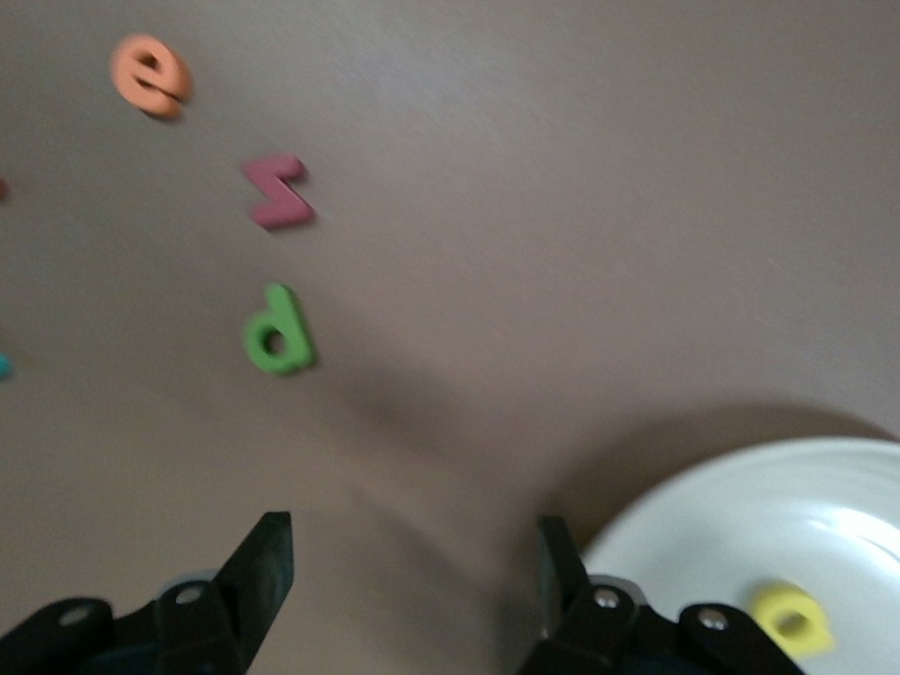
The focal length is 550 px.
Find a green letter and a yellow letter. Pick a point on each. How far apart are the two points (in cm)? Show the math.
Green letter: at (279, 331), depth ≈ 21.3 cm
Yellow letter: at (791, 620), depth ≈ 20.5 cm
Offset across the image ≈ 22.6 cm
Depth offset = 21.3 - 20.5 = 0.8 cm
Straight-line distance = √(offset across the image² + depth offset²) = √(22.6² + 0.8²) = 22.6 cm
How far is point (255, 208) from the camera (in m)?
0.208
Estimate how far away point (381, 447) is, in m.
0.222
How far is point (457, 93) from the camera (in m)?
0.202
